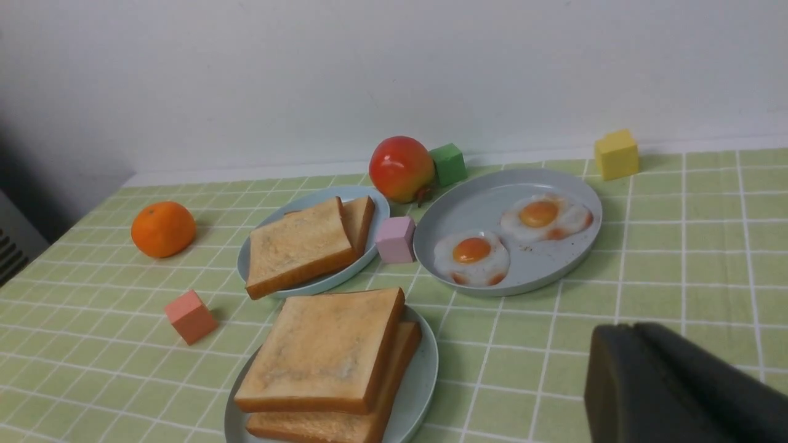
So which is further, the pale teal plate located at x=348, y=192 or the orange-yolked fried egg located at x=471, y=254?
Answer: The pale teal plate.
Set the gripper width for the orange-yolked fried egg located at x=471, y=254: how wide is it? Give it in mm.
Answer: 76 mm.
